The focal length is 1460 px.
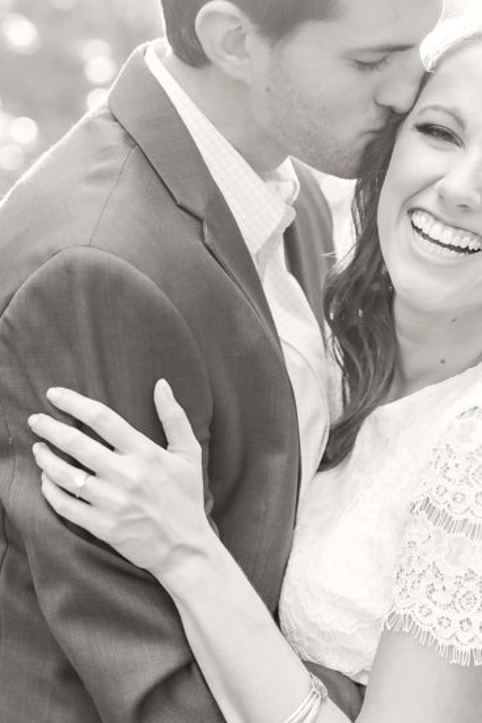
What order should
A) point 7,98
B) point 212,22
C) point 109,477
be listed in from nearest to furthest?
point 109,477 < point 212,22 < point 7,98

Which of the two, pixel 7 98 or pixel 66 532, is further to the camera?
pixel 7 98

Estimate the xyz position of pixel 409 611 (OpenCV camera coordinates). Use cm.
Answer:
(25, 38, 221)

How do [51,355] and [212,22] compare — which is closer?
[51,355]

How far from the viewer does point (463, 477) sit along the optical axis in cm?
223

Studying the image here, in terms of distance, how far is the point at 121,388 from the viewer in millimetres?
2184

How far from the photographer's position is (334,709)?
221 centimetres

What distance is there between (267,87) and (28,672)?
109 centimetres

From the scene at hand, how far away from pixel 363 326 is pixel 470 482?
66 centimetres

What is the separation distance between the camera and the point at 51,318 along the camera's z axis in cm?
215

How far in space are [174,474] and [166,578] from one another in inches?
6.0

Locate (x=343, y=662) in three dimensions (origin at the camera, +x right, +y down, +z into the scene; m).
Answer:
(0.17, 0.49, 2.40)

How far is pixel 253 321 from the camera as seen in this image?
2.34 metres

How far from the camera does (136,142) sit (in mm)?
2398

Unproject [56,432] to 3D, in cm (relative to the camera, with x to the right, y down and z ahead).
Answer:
(-27, 10, 215)

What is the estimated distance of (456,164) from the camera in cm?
247

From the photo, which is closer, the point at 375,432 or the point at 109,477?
the point at 109,477

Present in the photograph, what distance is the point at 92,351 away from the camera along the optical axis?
216 centimetres

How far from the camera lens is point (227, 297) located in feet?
7.59

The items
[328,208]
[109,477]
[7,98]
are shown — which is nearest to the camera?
[109,477]

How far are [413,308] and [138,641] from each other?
87cm

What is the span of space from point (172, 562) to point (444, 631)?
419 millimetres

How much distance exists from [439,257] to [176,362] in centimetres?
54
